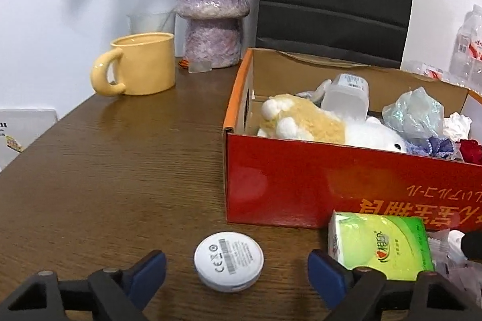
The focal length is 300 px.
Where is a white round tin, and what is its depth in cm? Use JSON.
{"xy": [228, 261], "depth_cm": 16.9}
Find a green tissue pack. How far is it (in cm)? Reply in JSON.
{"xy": [384, 245], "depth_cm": 16.1}
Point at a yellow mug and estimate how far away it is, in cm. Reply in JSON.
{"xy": [139, 65], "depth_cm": 37.3}
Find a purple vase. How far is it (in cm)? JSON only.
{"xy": [213, 17], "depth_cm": 44.1}
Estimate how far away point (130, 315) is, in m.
0.069
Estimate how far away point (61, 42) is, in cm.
62.0
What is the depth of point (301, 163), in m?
0.168
